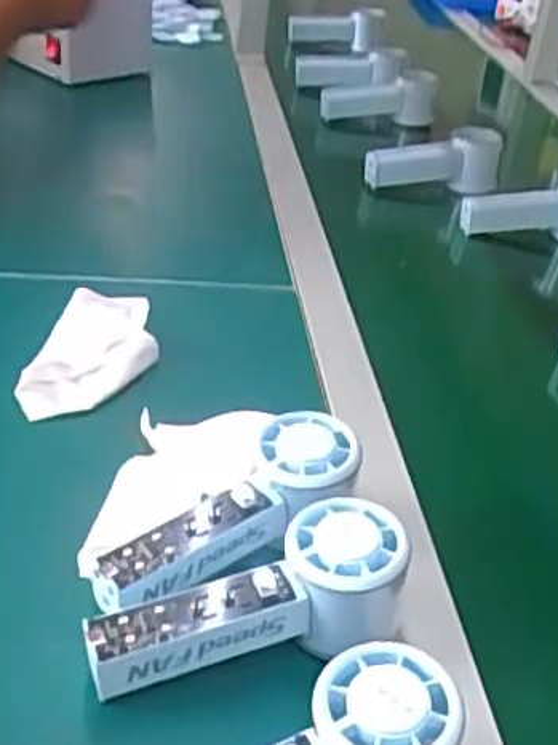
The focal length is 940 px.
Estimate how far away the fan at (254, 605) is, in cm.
45.0
